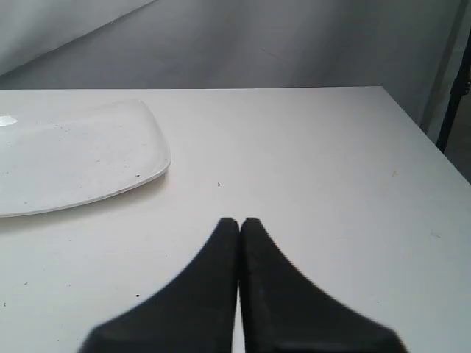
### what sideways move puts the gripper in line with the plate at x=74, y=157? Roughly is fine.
0.20 meters to the left.

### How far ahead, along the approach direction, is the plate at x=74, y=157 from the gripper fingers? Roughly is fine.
0.34 meters.

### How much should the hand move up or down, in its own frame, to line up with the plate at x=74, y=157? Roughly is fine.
0.09 meters down.

